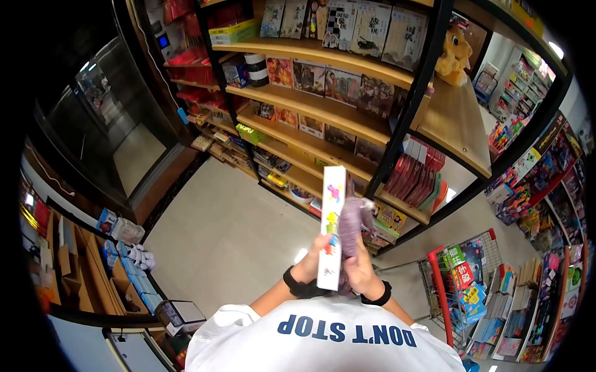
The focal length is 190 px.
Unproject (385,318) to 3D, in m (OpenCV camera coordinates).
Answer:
(0.121, 0.200, 0.244)

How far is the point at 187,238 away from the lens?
1.344 m

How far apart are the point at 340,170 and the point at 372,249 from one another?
3.856 feet

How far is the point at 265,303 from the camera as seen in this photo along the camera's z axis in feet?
1.100

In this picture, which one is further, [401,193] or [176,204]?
[176,204]

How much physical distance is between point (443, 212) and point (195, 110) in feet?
6.023

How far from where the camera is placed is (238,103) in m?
1.025

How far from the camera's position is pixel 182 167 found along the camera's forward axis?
176.8cm

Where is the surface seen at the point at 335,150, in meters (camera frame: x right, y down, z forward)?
(0.120, -0.218, 0.888)

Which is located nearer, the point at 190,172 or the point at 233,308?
the point at 233,308

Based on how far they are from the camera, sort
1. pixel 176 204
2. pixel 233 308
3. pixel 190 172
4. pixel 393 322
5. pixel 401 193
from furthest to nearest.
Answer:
pixel 190 172 → pixel 176 204 → pixel 401 193 → pixel 233 308 → pixel 393 322

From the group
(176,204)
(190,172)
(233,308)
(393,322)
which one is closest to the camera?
(393,322)

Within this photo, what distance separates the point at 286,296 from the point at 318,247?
0.445ft

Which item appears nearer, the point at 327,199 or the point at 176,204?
the point at 327,199

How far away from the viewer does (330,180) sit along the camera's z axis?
0.312 metres

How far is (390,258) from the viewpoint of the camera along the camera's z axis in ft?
4.627

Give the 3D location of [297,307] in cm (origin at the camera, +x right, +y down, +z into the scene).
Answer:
(-2.1, 18.4, 27.5)

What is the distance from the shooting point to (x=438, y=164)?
2.217ft

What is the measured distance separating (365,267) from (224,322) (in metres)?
0.289

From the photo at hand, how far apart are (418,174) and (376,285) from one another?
43.7 cm

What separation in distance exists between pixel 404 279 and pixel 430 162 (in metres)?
1.003

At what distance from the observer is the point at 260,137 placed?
1114 mm

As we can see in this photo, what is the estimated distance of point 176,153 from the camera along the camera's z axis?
186.4 centimetres
